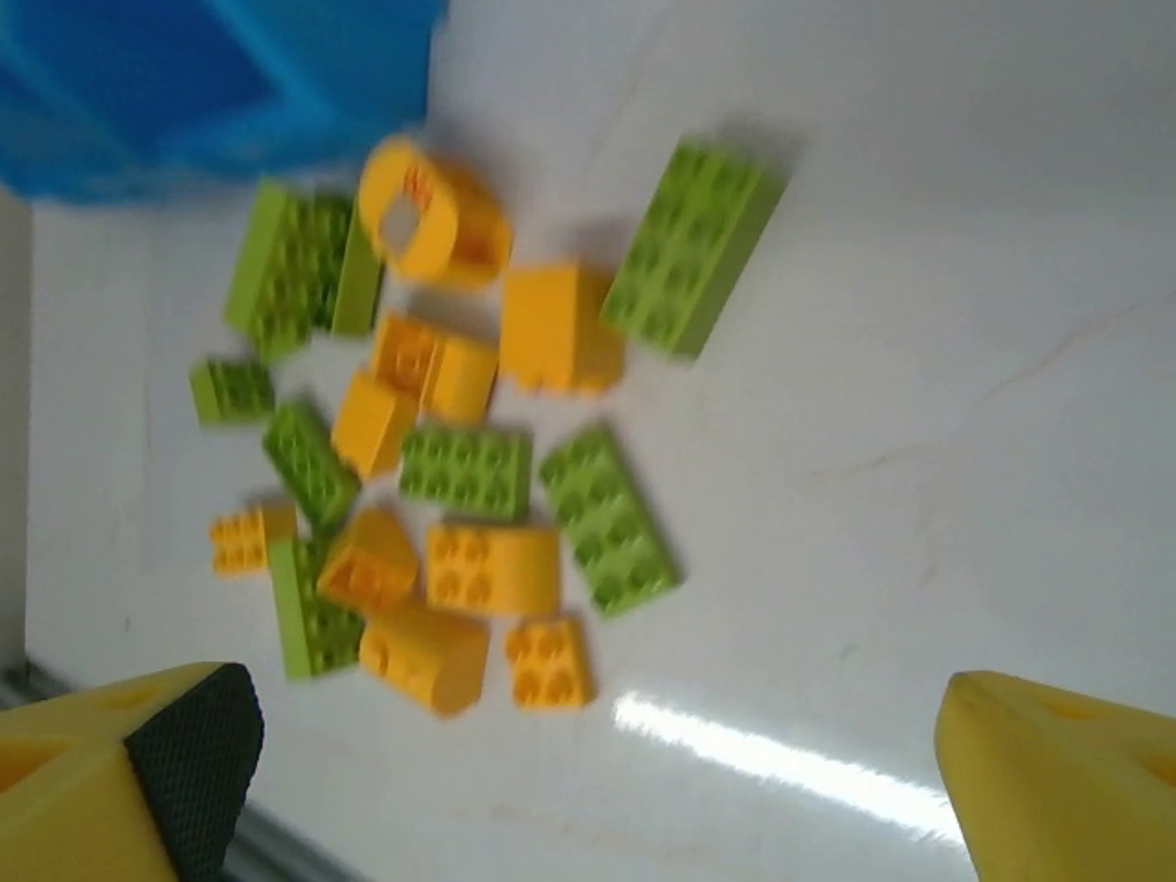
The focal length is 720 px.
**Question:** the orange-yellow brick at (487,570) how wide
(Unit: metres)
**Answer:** About 0.032m, judging by the image.

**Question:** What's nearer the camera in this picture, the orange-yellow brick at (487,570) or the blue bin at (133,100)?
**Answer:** The orange-yellow brick is nearer.

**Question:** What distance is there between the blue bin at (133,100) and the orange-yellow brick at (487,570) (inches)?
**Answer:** ~10.9in

